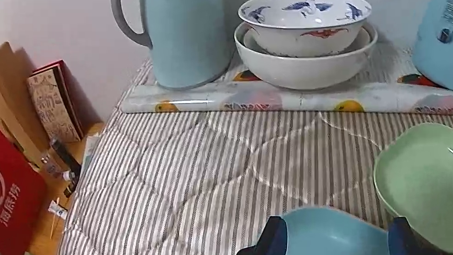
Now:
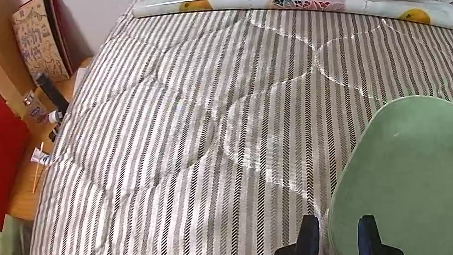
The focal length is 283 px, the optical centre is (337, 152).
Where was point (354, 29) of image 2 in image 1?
[290, 126]
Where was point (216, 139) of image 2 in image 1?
[174, 227]
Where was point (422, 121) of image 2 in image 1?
[315, 222]
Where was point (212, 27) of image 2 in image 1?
[179, 129]
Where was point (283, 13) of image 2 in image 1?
[234, 114]
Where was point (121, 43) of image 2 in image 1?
[113, 137]
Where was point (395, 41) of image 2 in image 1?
[326, 134]
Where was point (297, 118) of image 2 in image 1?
[230, 215]
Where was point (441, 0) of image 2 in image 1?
[387, 78]
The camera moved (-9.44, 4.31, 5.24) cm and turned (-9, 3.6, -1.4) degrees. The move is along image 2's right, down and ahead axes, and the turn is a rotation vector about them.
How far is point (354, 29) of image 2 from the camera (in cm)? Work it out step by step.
Same point in image 1: (290, 126)
Lens distortion: too large to triangulate
Depth ≈ 27.5 cm
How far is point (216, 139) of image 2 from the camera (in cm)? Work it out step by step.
Same point in image 1: (174, 227)
Lens distortion: too large to triangulate
Depth ≈ 19.2 cm
